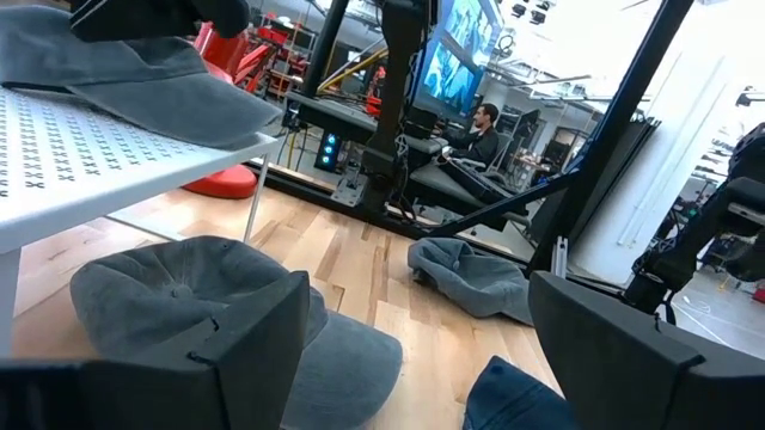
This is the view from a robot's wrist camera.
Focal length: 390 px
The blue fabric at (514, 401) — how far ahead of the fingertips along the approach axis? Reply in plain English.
Looking down the gripper's axis, the fingertips are behind the blue fabric at (514, 401) by 0.151 metres.
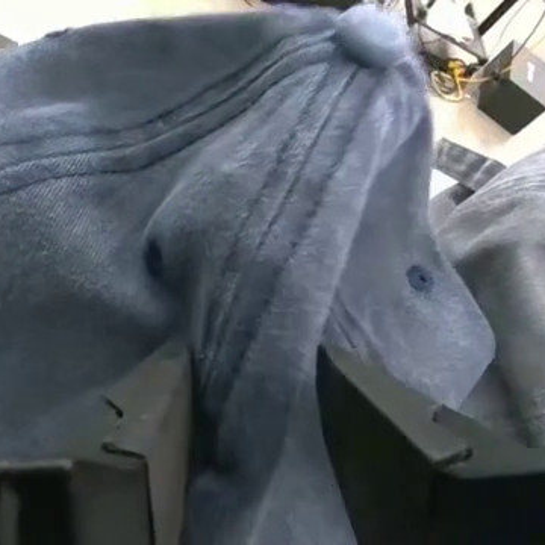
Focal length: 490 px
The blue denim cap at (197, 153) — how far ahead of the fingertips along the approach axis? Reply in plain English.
Looking down the gripper's axis, the fingertips are behind the blue denim cap at (197, 153) by 0.024 metres.
